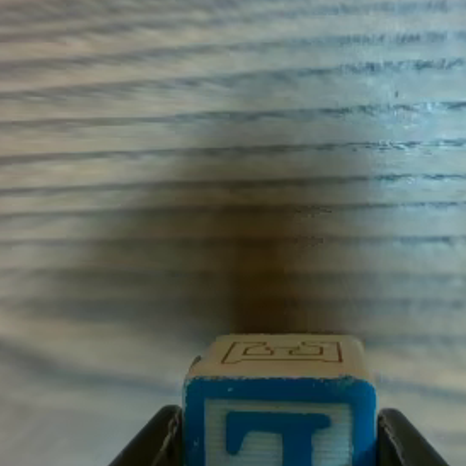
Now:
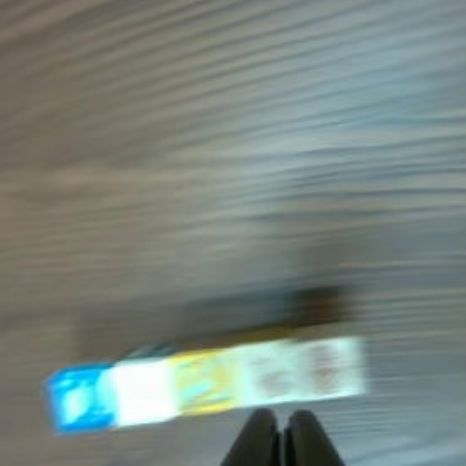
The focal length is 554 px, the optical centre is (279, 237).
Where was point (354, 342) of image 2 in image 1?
out of view
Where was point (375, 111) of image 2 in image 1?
out of view
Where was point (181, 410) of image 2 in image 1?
out of view
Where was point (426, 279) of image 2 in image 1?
out of view
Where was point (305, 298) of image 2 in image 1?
out of view
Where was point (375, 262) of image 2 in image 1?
out of view
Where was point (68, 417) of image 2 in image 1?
out of view
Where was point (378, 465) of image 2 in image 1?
out of view
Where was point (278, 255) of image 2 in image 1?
out of view
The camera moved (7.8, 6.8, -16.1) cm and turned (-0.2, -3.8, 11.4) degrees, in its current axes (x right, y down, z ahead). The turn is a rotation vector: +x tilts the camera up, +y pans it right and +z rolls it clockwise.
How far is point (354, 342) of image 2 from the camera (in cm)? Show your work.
Match in image 1: out of view, so can't triangulate
Depth ≈ 28.5 cm
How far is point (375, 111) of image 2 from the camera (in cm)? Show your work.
Match in image 1: out of view, so can't triangulate
Depth ≈ 27.4 cm
